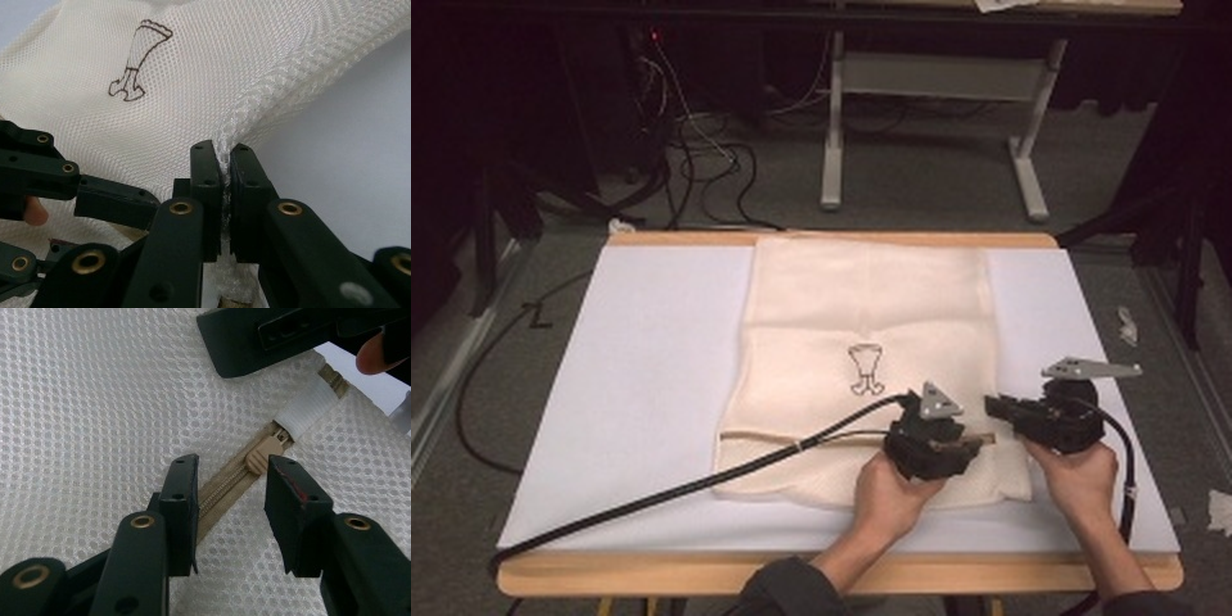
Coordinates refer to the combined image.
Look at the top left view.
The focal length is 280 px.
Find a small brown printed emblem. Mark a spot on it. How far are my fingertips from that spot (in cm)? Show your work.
Where the fingertips would meet: at (216, 175), depth ≈ 11.2 cm
Small brown printed emblem: at (135, 60), depth ≈ 24.1 cm
Ahead = object depth - fingertip depth = 24.1 - 11.2 = 12.9 cm
Right of the fingertips ≈ -6.0 cm
Down from the fingertips ≈ -9.0 cm
Straight-line distance = sqrt(ahead^2 + right^2 + down^2) = sqrt(12.9^2 + (-6.0)^2 + (-9.0)^2) = 16.8 cm
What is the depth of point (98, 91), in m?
0.245
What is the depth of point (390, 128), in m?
0.167
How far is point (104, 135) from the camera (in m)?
0.211
